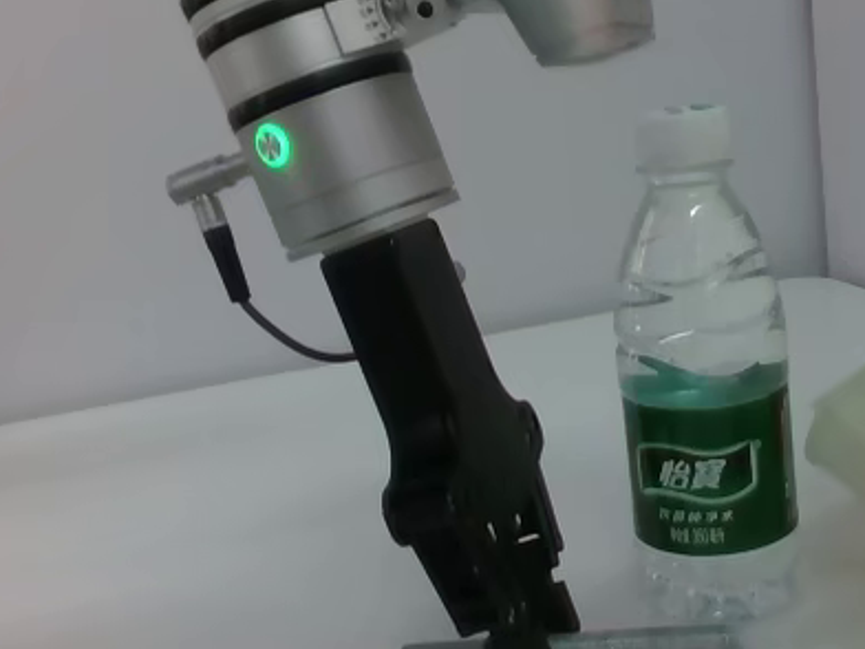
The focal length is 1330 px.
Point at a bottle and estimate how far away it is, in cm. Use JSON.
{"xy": [702, 341], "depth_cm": 44.2}
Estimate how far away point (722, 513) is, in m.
0.45
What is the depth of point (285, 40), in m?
0.37
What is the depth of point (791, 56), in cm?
95.9
